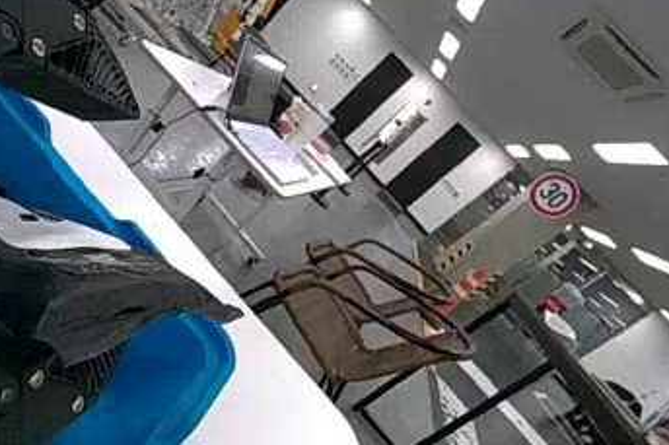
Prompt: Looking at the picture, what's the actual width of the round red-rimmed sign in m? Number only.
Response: 0.45

